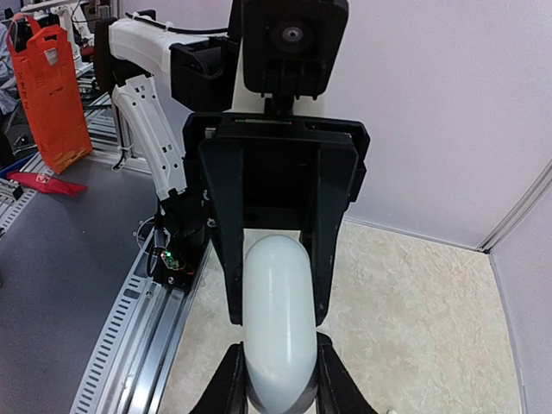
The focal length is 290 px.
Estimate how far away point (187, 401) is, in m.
0.348
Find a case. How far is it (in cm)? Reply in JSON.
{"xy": [278, 328], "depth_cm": 8.3}
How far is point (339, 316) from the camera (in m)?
0.490
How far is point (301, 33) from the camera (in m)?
0.090
